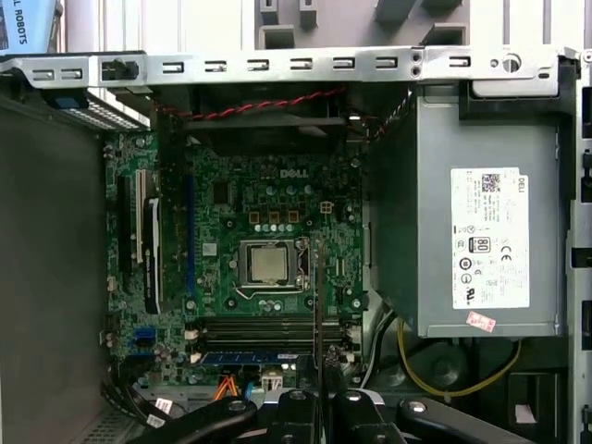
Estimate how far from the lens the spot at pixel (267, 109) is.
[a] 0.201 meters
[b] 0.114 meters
[a]
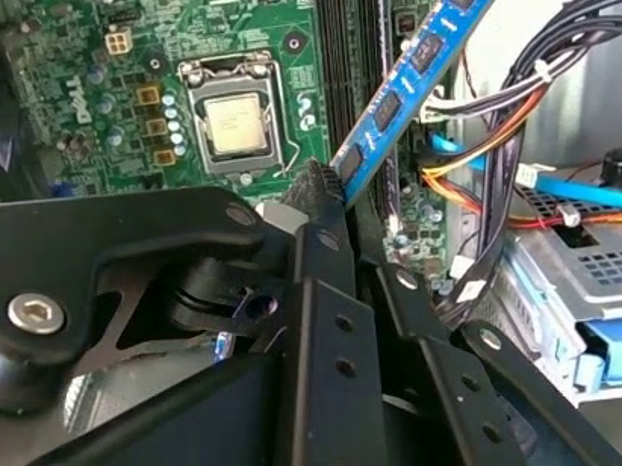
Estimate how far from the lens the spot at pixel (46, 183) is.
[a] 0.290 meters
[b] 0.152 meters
[a]
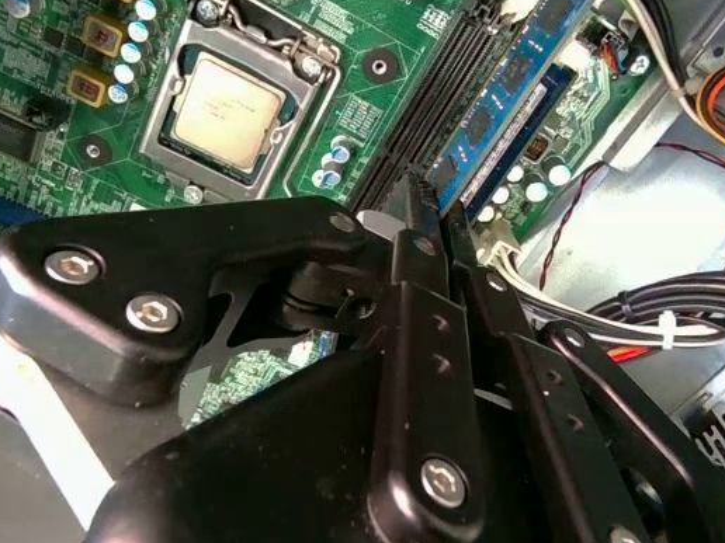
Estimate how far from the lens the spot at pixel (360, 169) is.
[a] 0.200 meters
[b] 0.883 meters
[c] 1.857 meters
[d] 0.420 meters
[a]
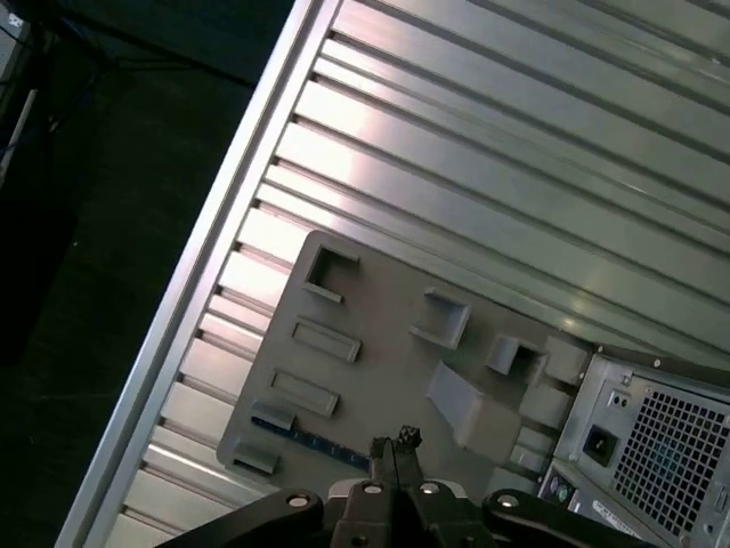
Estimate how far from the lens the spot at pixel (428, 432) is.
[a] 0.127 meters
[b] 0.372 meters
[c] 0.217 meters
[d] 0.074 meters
[b]
